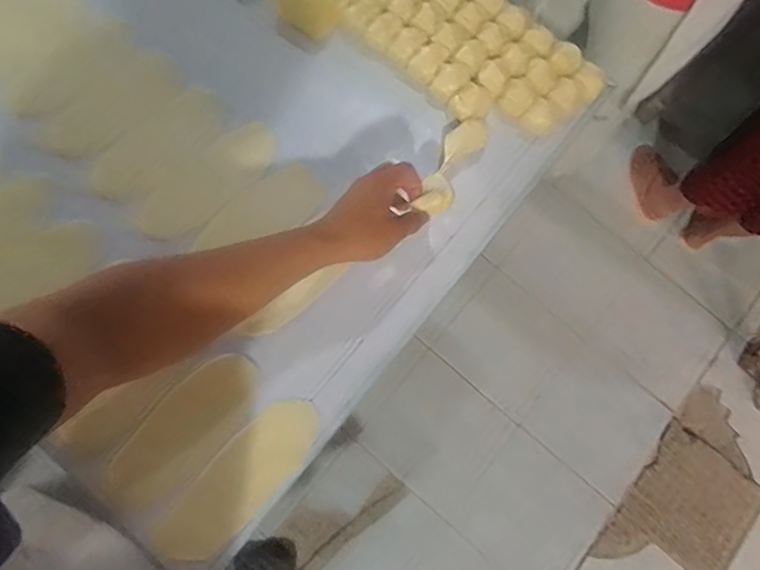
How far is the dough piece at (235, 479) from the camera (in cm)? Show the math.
Opposite edges: (311, 403), (169, 557)
True span: about 21.9 cm
Span in the image = sqrt((311 - 169)^2 + (557 - 403)^2) = 209 px
Focal length: about 550 px
Distance = focal length * true span / span in the image = 550 * 21.9 / 209 = 57.6 cm
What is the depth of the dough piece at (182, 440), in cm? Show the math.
Opposite edges: (249, 358), (120, 504)
True span: about 20.5 cm
Span in the image = sqrt((249 - 120)^2 + (504 - 358)^2) = 195 px
Distance = focal length * true span / span in the image = 550 * 20.5 / 195 = 57.8 cm
